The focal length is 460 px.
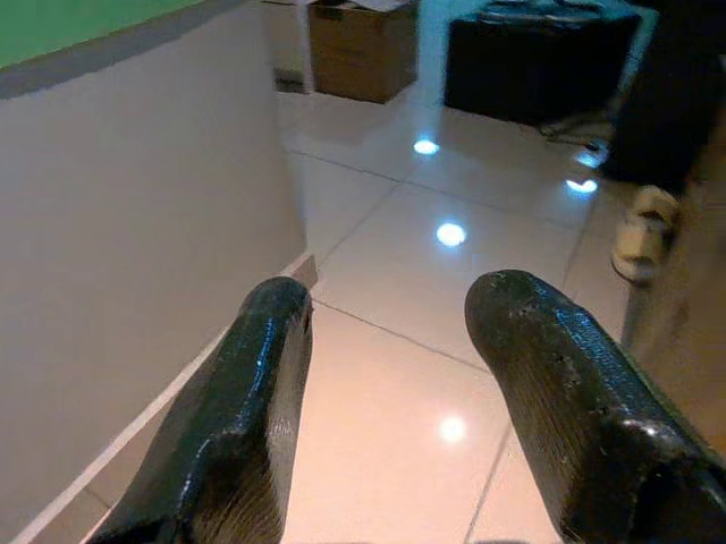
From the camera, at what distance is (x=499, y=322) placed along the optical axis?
8.7 centimetres

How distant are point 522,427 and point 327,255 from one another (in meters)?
1.086

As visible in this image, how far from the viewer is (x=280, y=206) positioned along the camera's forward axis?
91.4cm

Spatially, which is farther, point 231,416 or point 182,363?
point 182,363

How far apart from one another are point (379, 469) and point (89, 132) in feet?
2.198

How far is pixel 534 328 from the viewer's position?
0.075m

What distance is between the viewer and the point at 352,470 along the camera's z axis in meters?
0.789

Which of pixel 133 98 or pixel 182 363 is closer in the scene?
pixel 133 98

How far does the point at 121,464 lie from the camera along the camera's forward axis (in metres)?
0.756

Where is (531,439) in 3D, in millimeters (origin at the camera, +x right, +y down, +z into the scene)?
(29, 29, 79)

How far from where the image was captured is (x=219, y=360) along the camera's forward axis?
6.8 cm

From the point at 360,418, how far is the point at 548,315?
82.2cm

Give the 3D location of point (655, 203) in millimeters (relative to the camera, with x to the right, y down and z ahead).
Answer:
(704, -160, 1095)

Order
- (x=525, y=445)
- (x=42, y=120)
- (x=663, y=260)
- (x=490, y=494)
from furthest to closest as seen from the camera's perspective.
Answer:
(x=663, y=260)
(x=490, y=494)
(x=42, y=120)
(x=525, y=445)

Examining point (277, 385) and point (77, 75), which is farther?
point (77, 75)

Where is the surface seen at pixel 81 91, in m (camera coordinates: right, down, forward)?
(-0.325, -0.207, 0.526)

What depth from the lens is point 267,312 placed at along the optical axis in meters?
0.079

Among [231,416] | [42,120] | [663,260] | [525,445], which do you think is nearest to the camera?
[231,416]

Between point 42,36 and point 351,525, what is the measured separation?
30.29 inches

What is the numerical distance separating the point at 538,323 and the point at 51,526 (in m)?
0.862

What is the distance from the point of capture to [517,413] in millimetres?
85

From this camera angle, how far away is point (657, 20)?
3.309 feet

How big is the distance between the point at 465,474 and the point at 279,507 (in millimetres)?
799
